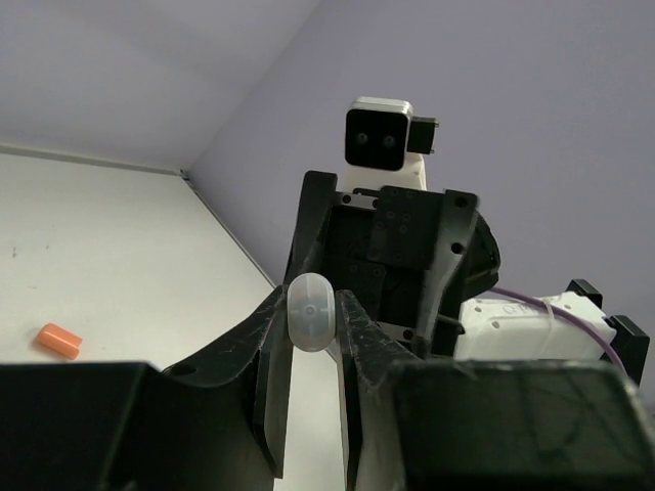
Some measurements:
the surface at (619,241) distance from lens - 692 mm.
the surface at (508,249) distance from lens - 754 mm.
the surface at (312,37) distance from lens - 870 mm.
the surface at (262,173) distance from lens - 941 mm.
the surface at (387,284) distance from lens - 250 mm.
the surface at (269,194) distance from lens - 938 mm.
